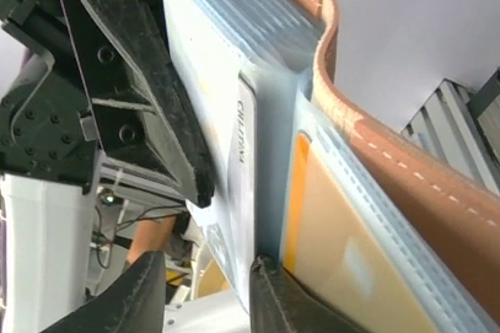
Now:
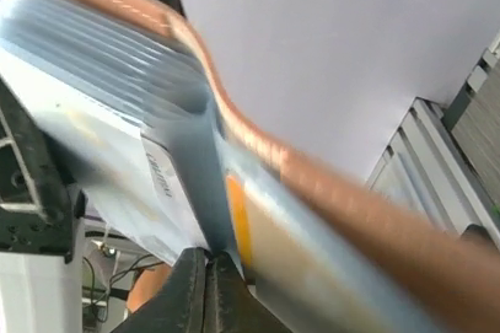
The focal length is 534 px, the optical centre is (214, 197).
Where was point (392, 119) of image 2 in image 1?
[415, 98]
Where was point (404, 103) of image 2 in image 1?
[430, 83]
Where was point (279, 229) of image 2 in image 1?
moved
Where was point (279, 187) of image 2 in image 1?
moved
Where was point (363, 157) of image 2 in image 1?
hidden
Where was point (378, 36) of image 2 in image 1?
[417, 12]
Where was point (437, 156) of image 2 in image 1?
[460, 141]
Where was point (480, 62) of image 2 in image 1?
out of view
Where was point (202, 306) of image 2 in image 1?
on the gripper
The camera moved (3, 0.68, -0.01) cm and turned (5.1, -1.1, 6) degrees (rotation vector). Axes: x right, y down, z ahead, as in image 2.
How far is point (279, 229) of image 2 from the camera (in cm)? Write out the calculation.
In image 1: it moved, so can't triangulate
Estimated depth: about 11.4 cm
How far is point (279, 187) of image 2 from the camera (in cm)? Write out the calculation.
In image 1: it moved, so can't triangulate
Estimated depth: about 11.1 cm
